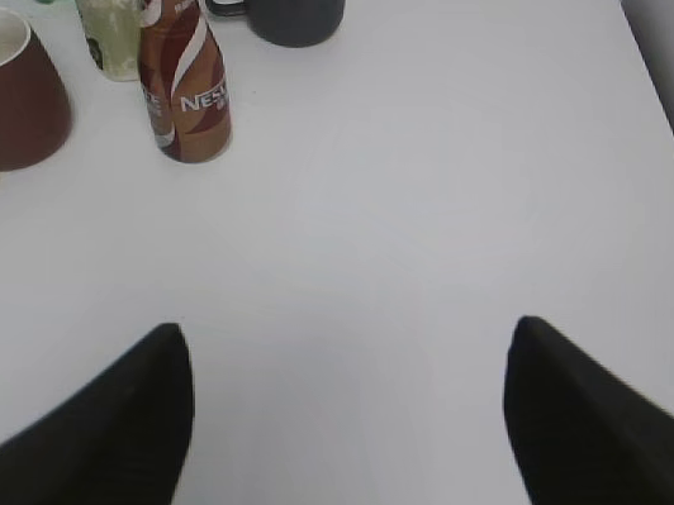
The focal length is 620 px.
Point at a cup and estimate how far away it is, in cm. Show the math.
Position in the image: (9, 98)
Edge pixels: (11, 10), (11, 168)
Size in pixels = 168 − 10 = 158 px
Real size ≈ 10.5 cm
Distance = focal length × real size ÷ size in pixels = 620 × 10.5 ÷ 158 = 41.2 cm
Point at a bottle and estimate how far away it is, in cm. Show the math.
Position in the image: (181, 66)
Edge pixels: (138, 64), (221, 54)
Size in pixels = √((221 − 138)² + (64 − 54)²) = 84 px
Real size ≈ 5.2 cm
Distance = focal length × real size ÷ size in pixels = 620 × 5.2 ÷ 84 = 38.4 cm
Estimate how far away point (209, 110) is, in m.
0.422
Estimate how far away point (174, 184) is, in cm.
43.9
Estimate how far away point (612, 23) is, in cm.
59.5
